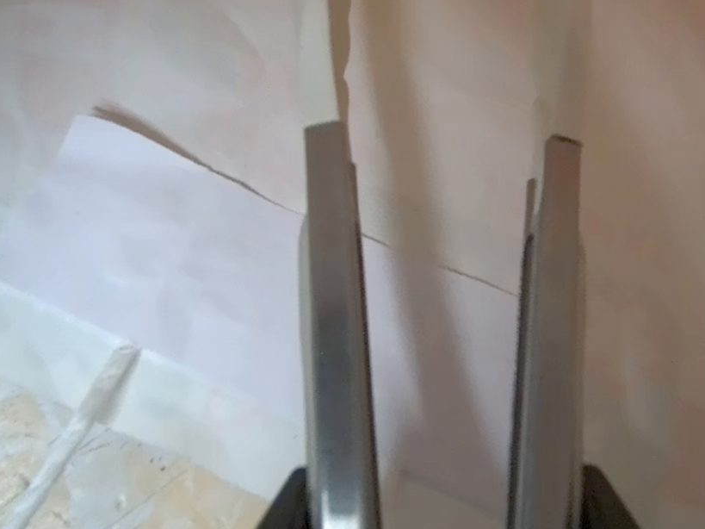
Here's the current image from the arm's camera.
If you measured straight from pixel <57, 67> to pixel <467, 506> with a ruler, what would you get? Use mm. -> The distance is about 161 millimeters.
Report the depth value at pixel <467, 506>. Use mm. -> Roughly 167 millimeters.
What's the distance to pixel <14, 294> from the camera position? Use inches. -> 6.5 inches.
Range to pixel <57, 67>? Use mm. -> Pixel <57, 67> sits about 169 millimeters away.
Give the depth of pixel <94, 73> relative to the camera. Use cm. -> It's 17.0 centimeters away.
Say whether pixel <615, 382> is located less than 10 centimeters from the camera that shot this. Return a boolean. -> False
